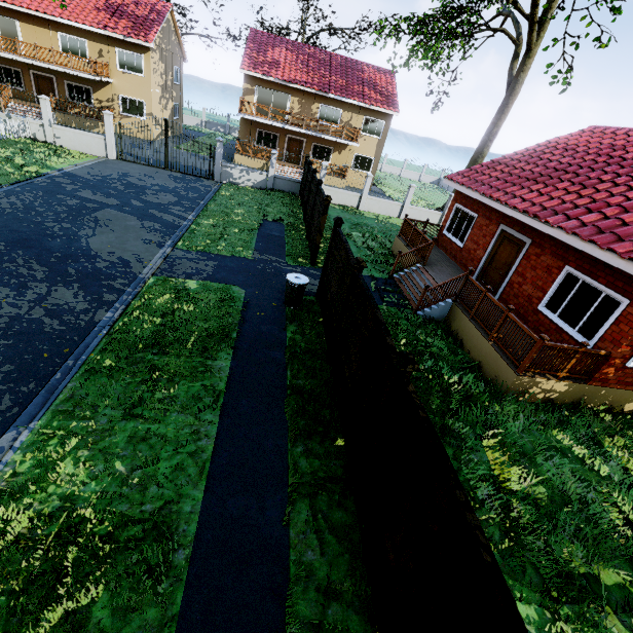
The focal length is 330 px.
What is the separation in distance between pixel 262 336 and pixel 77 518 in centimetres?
490

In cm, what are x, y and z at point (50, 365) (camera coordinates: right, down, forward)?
(-507, 93, 620)

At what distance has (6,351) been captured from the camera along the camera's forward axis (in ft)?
20.4

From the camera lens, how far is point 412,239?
1460cm

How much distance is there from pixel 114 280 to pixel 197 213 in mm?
7245

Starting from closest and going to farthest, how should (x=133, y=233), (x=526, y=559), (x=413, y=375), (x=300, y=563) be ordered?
(x=300, y=563) < (x=526, y=559) < (x=413, y=375) < (x=133, y=233)

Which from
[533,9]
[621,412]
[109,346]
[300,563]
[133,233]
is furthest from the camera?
[533,9]

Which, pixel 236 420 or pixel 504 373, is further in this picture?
pixel 504 373

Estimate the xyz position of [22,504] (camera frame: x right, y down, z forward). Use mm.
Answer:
(-3836, 2445, 4203)

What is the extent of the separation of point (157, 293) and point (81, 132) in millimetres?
17622

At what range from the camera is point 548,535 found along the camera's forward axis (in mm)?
5227

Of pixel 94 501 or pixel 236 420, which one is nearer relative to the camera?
pixel 94 501

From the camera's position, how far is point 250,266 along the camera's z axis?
37.8 feet

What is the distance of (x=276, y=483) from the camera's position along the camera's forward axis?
5.11 metres

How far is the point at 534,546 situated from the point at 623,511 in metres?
2.57

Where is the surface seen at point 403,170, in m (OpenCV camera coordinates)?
(12.91, -21.79, 49.53)

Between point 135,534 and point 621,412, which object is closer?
point 135,534

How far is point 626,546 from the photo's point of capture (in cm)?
521

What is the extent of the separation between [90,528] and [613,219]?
12.2 meters

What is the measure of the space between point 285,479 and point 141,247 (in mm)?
9497

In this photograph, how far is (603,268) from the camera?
27.0 feet

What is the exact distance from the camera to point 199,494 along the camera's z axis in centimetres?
471

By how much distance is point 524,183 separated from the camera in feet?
38.1
